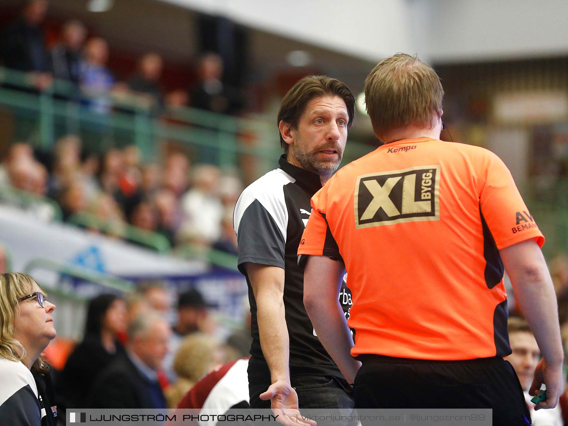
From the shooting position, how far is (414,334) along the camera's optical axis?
4349 millimetres

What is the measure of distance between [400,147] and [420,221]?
34 centimetres

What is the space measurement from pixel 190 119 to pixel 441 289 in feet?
61.1

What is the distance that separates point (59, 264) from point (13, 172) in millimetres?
1951

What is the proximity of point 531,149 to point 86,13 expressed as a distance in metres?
12.0

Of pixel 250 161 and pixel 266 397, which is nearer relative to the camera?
pixel 266 397

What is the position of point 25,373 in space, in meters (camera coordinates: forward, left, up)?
(5.83, 1.02, -0.63)

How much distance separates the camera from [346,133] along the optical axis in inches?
234

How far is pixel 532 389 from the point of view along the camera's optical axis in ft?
15.5

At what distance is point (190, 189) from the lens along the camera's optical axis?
21.4 meters

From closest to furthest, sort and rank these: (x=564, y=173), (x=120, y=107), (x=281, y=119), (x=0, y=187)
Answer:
(x=281, y=119)
(x=0, y=187)
(x=120, y=107)
(x=564, y=173)

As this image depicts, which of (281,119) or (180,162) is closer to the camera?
(281,119)

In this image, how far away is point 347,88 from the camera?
598 cm

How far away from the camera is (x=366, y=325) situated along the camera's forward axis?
4556 mm

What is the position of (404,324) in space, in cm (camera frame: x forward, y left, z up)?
(438, -36, -33)

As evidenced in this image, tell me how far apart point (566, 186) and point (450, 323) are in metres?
29.3

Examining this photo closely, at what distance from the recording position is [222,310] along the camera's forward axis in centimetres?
1647

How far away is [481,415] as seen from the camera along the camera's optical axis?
4.21m

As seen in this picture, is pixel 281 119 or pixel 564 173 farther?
pixel 564 173

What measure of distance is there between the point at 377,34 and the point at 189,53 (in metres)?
4.21

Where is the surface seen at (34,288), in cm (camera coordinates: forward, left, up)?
(629, 106, -32)

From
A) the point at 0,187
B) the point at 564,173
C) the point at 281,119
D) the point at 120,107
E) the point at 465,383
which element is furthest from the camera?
the point at 564,173

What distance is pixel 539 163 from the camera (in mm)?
34551
